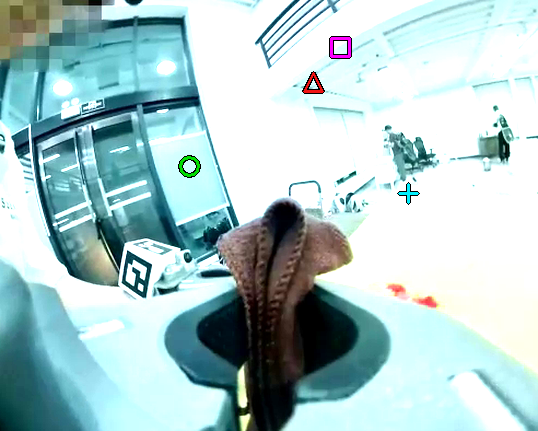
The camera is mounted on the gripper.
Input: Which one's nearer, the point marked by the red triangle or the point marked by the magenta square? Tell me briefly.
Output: The point marked by the magenta square, by the look of it.
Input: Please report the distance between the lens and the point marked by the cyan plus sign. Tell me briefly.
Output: I'd say 2.98 metres.
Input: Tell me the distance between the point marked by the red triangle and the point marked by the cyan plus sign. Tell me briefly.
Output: Somewhere around 3.19 metres.
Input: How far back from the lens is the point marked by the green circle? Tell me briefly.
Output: The point marked by the green circle sits about 2.28 metres away.
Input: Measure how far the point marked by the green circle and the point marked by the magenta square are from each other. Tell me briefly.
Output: 2.63 metres
